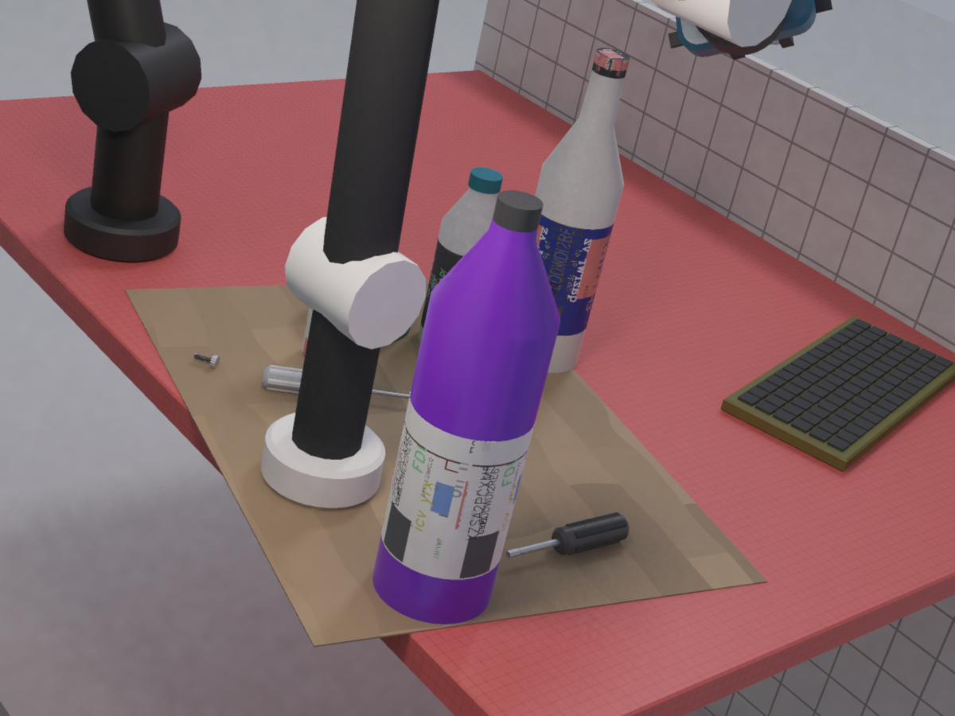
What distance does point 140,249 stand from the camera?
1.493 meters

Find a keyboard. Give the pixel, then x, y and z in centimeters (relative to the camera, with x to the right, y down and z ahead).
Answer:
[842, 392], at (35.5, 3.4, 152.3)

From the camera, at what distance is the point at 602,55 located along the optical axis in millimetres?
1352

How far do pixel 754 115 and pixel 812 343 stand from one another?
365mm

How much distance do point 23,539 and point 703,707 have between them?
94.3cm

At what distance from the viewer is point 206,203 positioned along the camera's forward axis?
1653 mm

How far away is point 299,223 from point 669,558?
24.27 inches

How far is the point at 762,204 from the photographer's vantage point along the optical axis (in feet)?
6.142

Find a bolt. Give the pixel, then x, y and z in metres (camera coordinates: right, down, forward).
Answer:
(208, 359), at (-0.233, 0.002, 1.353)

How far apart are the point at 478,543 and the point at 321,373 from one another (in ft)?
0.615

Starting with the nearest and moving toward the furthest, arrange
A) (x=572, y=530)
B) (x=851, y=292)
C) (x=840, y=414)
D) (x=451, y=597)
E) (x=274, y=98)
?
1. (x=451, y=597)
2. (x=572, y=530)
3. (x=840, y=414)
4. (x=851, y=292)
5. (x=274, y=98)

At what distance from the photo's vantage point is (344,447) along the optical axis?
120.1cm

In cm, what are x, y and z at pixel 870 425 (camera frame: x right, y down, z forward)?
(37.0, 6.3, 147.4)

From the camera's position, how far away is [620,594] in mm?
1184

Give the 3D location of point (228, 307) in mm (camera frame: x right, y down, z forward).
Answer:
(-232, -47, 1458)

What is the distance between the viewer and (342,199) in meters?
1.104

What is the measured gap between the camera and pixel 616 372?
1.502m

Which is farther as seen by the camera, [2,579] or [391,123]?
[2,579]

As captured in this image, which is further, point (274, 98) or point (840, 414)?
point (274, 98)
